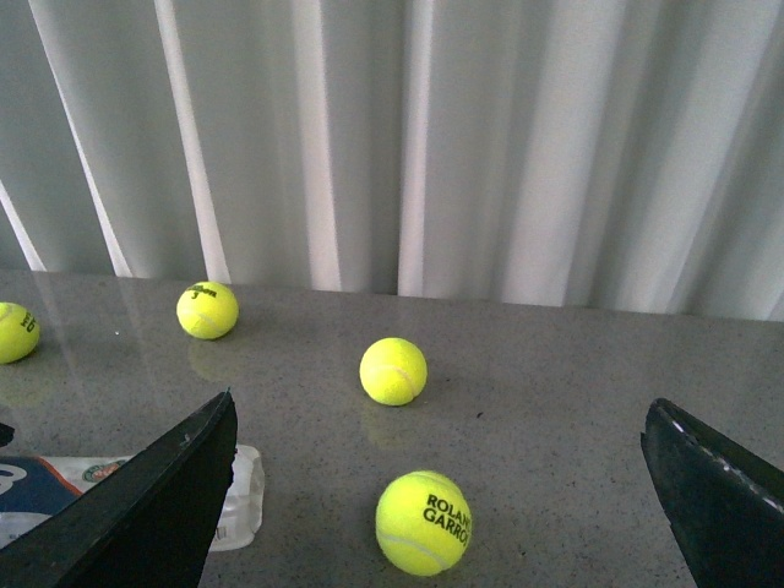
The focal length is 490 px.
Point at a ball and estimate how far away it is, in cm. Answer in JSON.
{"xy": [423, 513], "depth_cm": 31.3}
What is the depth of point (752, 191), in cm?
61.8
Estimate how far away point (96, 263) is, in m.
0.752
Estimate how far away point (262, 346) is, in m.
0.582
